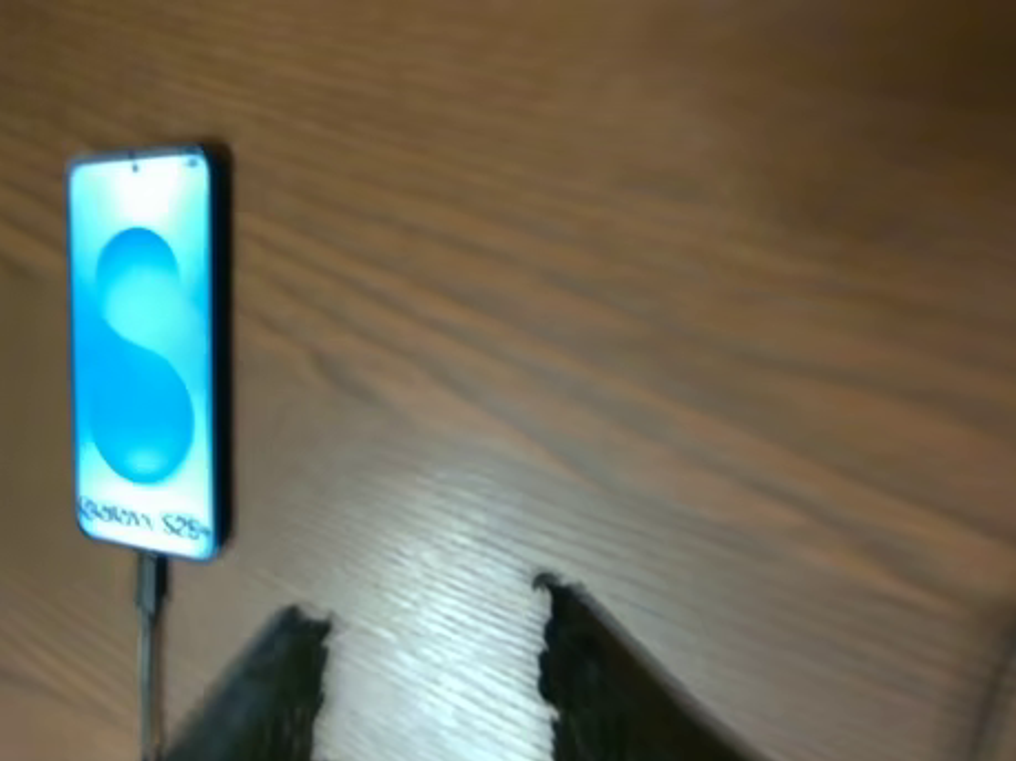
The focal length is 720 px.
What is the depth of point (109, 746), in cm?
32.5
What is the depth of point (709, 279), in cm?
21.0
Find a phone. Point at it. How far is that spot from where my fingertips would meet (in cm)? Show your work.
Where the fingertips would meet: pixel (407, 658), depth ≈ 9.5 cm
Phone: pixel (147, 197), depth ≈ 27.5 cm
Forward = object depth - fingertip depth = 27.5 - 9.5 = 18.0 cm
Right of the fingertips ≈ -10.0 cm
Down from the fingertips ≈ -11.0 cm
Straight-line distance = sqrt(forward^2 + right^2 + down^2) = sqrt(18.0^2 + (-10.0)^2 + (-11.0)^2) = 23.3 cm
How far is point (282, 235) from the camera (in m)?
0.26
